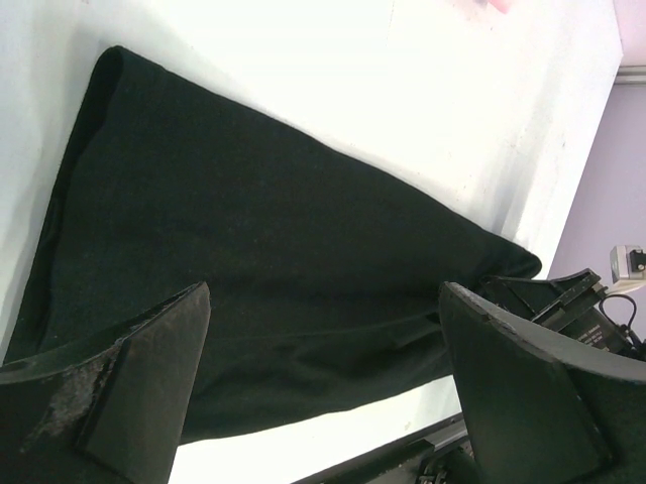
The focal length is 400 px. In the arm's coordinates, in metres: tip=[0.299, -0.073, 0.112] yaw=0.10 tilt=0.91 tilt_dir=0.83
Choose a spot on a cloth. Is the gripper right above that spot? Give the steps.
Cloth: at (253, 253)
Spot straight below the gripper: (198, 236)
Gap right in the picture ≈ 0.035 m
Gap up in the picture ≈ -0.020 m
Picture right, in the arm's axes = (cos(yaw), sin(yaw)) = (cos(0.10), sin(0.10)) = (0.995, 0.100)
Picture up, in the arm's axes = (-sin(yaw), cos(yaw)) = (-0.100, 0.995)
Move = gap right × picture right + gap up × picture up = 0.035 × (0.995, 0.100) + (-0.020) × (-0.100, 0.995) = (0.037, -0.016) m
New position = tip + move = (0.299, -0.073) + (0.037, -0.016) = (0.336, -0.089) m
Distance to move = √(0.037² + (-0.016)²) = 0.040 m
Lined up (within 0.02 m)? 0.040 ≥ 0.02, so no
